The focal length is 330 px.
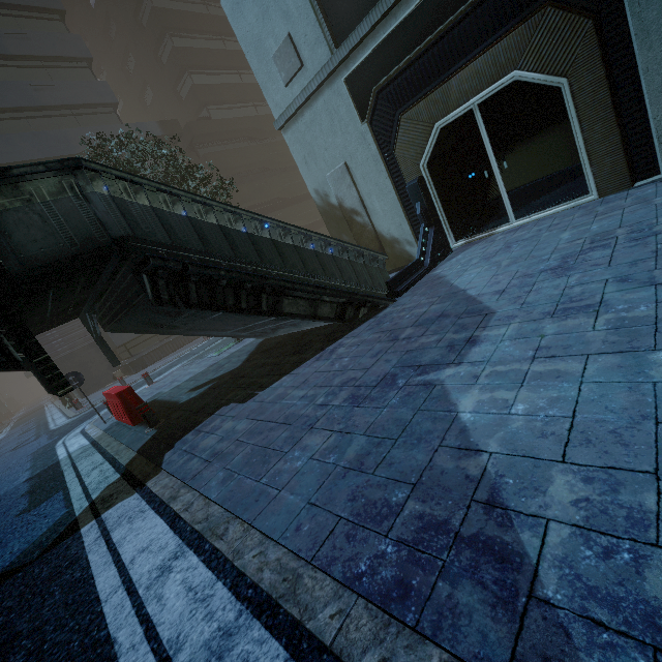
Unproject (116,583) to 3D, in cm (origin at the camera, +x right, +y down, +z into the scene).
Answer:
(-195, 230, 301)

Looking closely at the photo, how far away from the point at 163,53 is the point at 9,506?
3633cm

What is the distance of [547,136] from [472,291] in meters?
4.81

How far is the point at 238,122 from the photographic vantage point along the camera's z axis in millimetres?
29219

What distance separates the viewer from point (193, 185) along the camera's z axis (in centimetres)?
1040

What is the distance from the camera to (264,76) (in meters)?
11.1

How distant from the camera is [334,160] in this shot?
11.0 m

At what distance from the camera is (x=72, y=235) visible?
4.11m

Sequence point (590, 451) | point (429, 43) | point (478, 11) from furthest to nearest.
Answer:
point (429, 43)
point (478, 11)
point (590, 451)

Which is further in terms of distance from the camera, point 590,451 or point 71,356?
point 71,356

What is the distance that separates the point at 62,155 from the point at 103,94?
6.39 metres

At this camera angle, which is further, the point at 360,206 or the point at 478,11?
the point at 360,206

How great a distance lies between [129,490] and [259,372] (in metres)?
3.10

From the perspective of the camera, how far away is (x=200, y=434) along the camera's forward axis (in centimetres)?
540

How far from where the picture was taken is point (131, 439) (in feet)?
23.4

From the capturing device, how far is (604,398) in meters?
2.30

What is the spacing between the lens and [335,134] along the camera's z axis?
34.5ft

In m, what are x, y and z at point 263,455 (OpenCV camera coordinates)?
(-0.78, 1.43, 3.81)

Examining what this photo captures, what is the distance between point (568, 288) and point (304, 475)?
12.6 feet

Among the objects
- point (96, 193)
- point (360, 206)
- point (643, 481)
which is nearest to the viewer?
point (643, 481)

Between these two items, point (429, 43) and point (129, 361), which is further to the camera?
point (129, 361)

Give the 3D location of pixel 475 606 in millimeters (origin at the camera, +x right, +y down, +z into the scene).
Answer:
(678, 1296, 1556)

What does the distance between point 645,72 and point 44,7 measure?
3285 cm
